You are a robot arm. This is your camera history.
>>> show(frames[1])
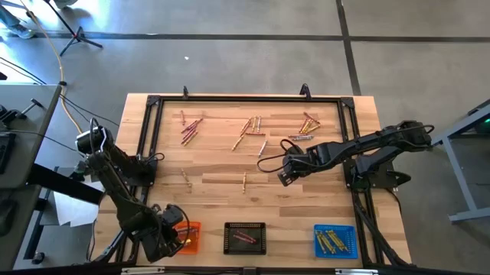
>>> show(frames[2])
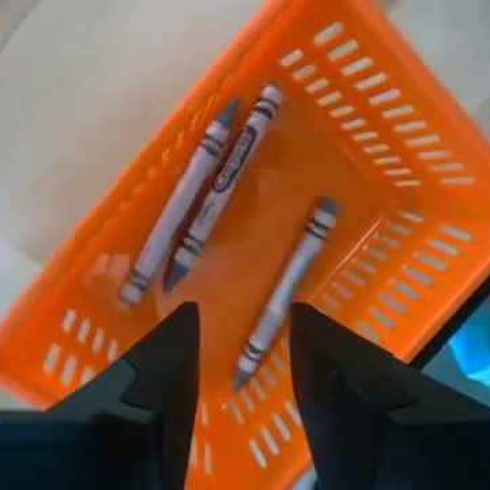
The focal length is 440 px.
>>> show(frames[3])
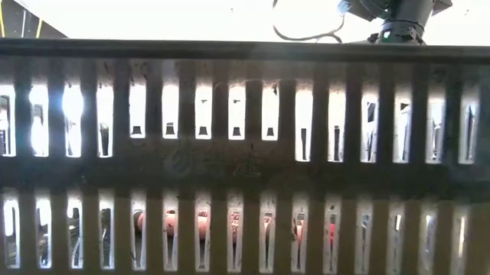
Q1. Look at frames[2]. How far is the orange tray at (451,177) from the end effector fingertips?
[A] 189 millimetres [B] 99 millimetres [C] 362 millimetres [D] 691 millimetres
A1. [B]

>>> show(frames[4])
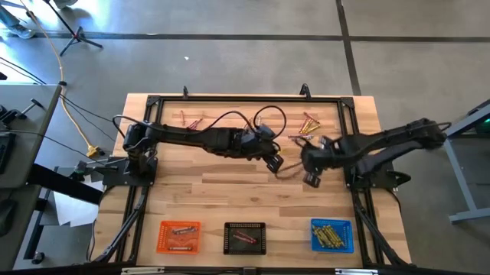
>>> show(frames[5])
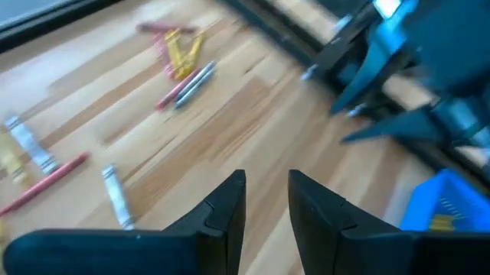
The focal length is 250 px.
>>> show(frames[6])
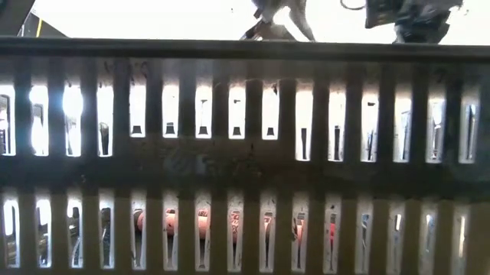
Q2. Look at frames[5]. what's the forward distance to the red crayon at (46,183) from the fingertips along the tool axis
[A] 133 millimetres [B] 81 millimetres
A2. [A]

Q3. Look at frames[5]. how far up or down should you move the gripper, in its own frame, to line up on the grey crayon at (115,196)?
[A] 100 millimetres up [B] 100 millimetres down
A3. [B]

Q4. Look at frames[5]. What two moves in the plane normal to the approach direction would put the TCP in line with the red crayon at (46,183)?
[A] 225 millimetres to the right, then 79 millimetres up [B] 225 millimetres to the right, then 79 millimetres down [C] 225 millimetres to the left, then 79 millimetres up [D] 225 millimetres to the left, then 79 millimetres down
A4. [D]

